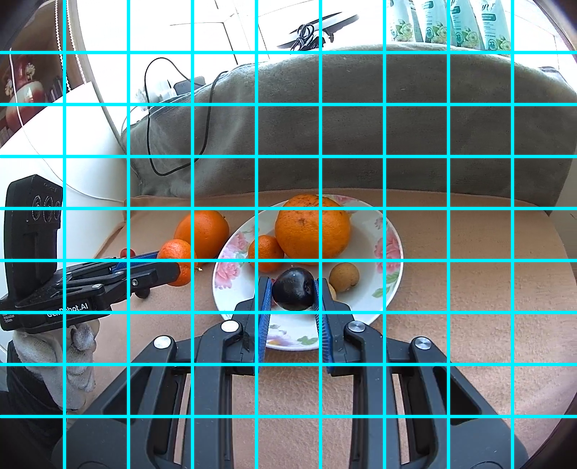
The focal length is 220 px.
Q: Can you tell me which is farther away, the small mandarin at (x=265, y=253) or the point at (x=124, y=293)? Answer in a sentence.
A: The small mandarin at (x=265, y=253) lies farther out.
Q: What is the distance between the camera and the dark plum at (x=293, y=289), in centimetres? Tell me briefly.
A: Roughly 11.3 cm from the viewpoint.
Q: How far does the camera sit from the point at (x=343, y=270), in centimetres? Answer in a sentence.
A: The depth is 18.1 cm.
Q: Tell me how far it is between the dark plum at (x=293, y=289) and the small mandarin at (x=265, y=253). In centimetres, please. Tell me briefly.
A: Just about 10.2 cm.
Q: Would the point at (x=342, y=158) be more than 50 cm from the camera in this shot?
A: No.
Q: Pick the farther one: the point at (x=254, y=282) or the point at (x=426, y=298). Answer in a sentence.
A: The farther one is the point at (x=254, y=282).
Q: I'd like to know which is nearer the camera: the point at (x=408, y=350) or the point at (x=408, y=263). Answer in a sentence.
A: The point at (x=408, y=350) is in front.
